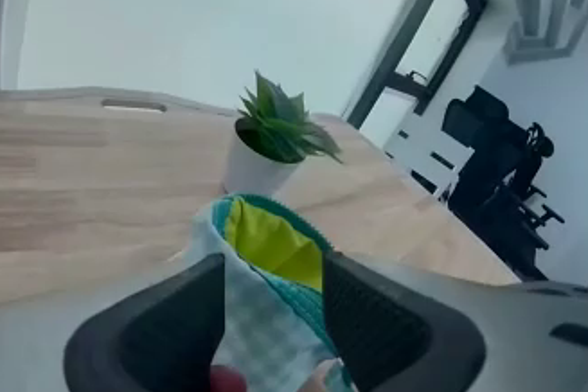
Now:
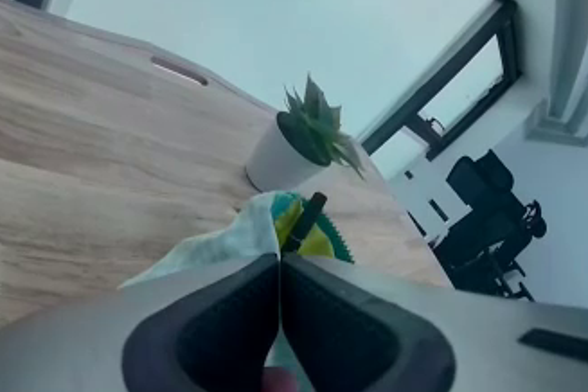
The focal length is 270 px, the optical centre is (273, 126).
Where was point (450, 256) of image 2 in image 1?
[467, 200]
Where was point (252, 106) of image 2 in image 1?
[219, 118]
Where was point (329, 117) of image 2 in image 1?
[291, 110]
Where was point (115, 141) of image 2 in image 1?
[80, 200]
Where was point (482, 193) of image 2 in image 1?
[481, 130]
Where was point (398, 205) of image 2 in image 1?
[398, 169]
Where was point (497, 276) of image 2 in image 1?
[518, 205]
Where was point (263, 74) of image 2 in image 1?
[229, 79]
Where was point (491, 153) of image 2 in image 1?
[479, 89]
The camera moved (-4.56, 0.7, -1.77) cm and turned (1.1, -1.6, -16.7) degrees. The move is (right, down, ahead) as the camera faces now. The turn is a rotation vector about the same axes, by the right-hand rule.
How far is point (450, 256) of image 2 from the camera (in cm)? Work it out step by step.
Match in image 1: (467, 200)
Lens distortion: too large to triangulate
Estimated depth ≈ 157.7 cm
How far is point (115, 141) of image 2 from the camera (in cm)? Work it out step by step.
Match in image 1: (80, 200)
Lens distortion: too large to triangulate
Estimated depth ≈ 28.8 cm
